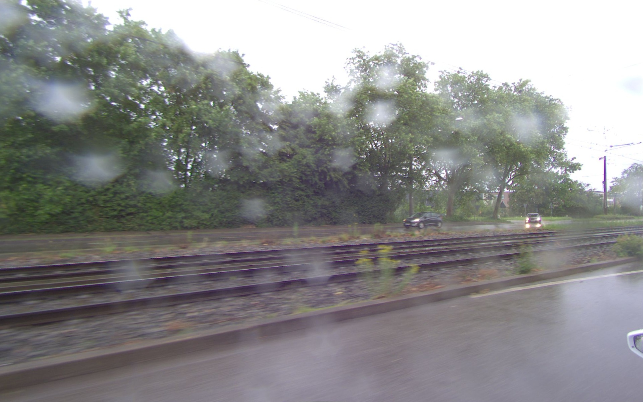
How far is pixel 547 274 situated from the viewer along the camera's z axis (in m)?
6.91

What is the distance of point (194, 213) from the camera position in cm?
2425

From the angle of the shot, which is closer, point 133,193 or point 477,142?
point 133,193

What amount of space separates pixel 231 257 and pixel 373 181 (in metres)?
24.4

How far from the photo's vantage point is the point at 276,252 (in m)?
10.8

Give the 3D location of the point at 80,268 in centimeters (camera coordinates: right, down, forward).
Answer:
(-591, 152, 802)

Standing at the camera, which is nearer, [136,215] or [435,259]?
[435,259]

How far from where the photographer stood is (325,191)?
3083cm

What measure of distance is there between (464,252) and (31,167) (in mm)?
24962

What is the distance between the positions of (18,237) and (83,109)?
27.9 feet

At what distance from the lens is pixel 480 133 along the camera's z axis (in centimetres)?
3745

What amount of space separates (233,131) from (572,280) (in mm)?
22680

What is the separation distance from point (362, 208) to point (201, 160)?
617 inches

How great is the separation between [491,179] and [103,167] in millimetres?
48393

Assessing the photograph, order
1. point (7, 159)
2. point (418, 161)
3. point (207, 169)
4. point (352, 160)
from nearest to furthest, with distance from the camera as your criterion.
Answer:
point (7, 159), point (207, 169), point (352, 160), point (418, 161)

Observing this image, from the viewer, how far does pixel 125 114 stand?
23.3m

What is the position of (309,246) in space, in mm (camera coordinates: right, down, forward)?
(-492, 1466, 11623)

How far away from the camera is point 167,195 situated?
76.1 feet

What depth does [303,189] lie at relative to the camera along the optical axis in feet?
96.0

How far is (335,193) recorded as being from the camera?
103ft

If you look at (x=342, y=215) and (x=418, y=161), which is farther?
(x=418, y=161)

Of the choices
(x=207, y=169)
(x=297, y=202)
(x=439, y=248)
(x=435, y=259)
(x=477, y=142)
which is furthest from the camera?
(x=477, y=142)

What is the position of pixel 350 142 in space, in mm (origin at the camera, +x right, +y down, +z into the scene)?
(2425, -5297, 29766)
